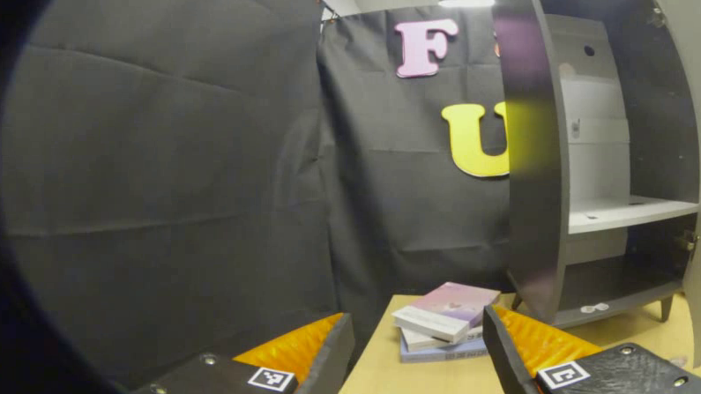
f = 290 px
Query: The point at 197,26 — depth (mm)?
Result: About 547 mm
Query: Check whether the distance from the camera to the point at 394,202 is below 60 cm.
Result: No
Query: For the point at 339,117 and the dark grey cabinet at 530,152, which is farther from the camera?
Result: The point at 339,117
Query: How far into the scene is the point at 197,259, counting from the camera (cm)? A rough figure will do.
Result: About 61 cm
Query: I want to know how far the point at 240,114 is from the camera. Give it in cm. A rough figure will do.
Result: About 74 cm
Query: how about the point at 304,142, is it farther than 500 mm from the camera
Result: Yes
